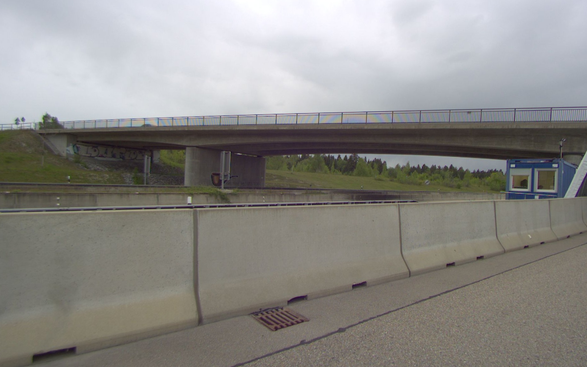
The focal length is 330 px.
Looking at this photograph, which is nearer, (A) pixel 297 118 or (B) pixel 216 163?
(A) pixel 297 118

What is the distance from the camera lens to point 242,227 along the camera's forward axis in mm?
3956

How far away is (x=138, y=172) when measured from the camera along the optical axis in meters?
46.7

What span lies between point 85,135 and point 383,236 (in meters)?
59.6

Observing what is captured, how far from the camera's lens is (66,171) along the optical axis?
135 ft

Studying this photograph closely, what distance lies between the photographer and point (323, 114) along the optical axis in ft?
113

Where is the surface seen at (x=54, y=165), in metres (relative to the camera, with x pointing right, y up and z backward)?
(-33.15, 2.39, -46.67)

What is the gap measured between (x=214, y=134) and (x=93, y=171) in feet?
60.9

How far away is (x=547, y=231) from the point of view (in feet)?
30.8

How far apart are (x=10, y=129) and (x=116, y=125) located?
2247 centimetres

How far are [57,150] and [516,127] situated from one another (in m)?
62.3

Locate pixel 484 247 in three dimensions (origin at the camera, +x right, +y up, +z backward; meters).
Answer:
(4.12, -1.32, -7.05)

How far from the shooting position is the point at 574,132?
2734cm

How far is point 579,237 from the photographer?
9.83m

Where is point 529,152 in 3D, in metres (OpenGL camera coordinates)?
(23.87, 3.00, -33.00)

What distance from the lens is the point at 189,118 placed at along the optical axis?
41714mm

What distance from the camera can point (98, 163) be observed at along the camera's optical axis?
175 feet

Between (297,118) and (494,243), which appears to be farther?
(297,118)

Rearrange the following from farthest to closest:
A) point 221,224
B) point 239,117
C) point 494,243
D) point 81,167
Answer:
1. point 81,167
2. point 239,117
3. point 494,243
4. point 221,224

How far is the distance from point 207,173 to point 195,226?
4279 centimetres

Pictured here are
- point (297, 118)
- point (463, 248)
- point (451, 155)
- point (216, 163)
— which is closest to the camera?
point (463, 248)

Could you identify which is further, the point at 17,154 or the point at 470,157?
the point at 17,154

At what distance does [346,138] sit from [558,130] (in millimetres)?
18374
